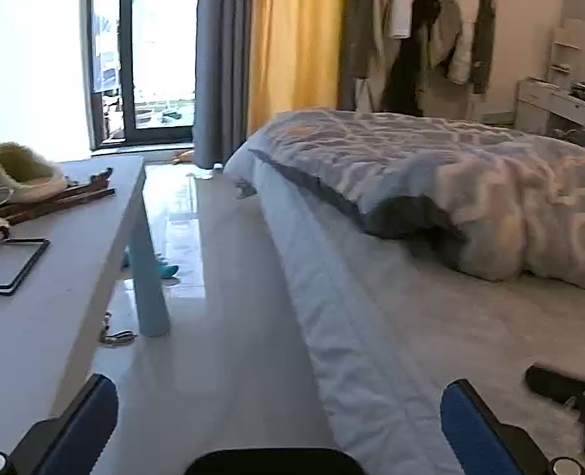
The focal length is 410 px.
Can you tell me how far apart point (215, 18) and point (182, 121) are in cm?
79.1

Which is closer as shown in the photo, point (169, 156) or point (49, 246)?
point (49, 246)

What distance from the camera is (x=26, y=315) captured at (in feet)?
1.184

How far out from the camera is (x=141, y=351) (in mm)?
934

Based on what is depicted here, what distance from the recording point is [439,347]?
389 millimetres

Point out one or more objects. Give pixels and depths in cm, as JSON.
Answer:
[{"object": "bed", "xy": [386, 351], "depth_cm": 43.3}, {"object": "grey table", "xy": [16, 331], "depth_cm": 33.7}]

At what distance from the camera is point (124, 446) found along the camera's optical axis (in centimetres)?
68.7

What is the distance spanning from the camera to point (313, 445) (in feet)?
2.399

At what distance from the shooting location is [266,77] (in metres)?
1.886

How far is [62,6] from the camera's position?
4.820 ft

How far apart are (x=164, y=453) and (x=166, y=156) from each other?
5.874ft

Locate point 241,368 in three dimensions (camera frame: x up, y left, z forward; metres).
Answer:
(-0.306, 0.119, 0.913)

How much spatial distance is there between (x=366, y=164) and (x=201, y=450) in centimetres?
61.5

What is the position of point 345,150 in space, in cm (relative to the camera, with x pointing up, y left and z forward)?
(16.0, -9.8, 73.6)

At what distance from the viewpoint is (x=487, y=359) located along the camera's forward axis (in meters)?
0.363

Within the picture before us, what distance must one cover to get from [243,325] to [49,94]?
1.330 metres

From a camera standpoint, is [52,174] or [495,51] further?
[495,51]

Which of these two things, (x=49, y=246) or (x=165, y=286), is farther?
(x=165, y=286)
